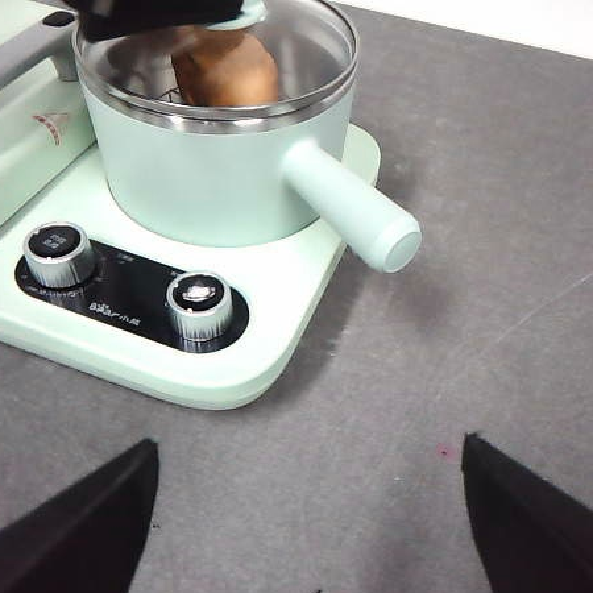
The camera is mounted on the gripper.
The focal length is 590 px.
From the hand's current position, the lid at column 282, row 66 is to the left.
Ignoring sideways offset, the lid at column 282, row 66 is ahead of the fingertips along the tool axis by thirty centimetres.
In this camera frame, the fingers aim at the lid at column 282, row 66 once they move up.
